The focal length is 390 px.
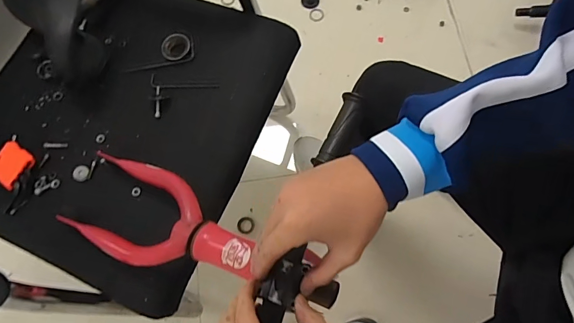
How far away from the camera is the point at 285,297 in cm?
33.8

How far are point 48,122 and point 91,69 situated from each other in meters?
0.104

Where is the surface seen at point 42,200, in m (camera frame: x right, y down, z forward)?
(-0.347, 0.055, 0.552)

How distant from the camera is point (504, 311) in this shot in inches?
18.96

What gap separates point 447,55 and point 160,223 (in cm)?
95.7

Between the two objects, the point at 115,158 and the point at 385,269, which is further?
the point at 385,269

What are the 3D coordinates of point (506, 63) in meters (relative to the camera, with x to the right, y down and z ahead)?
(0.205, -0.091, 0.363)

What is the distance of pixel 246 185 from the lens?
1.027 m

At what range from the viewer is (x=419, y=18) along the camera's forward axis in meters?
1.139

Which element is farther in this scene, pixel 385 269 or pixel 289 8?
pixel 289 8

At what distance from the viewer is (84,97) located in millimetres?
608

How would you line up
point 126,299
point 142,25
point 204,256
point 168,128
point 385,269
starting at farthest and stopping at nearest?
point 385,269 → point 142,25 → point 168,128 → point 126,299 → point 204,256

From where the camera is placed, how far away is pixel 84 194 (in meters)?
0.555

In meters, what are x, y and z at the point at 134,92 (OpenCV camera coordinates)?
(-0.235, -0.107, 0.600)

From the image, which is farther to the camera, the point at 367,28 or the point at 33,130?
the point at 367,28

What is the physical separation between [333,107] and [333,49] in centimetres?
18.4

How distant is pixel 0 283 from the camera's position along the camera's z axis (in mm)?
378

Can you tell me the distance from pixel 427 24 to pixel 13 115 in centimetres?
104.1

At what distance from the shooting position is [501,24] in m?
1.112

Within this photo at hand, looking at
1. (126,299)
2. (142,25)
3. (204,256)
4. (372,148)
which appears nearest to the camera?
(372,148)

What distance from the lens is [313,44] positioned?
1.145 metres

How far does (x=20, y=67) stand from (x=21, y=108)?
7.6cm

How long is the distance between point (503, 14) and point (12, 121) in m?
1.228
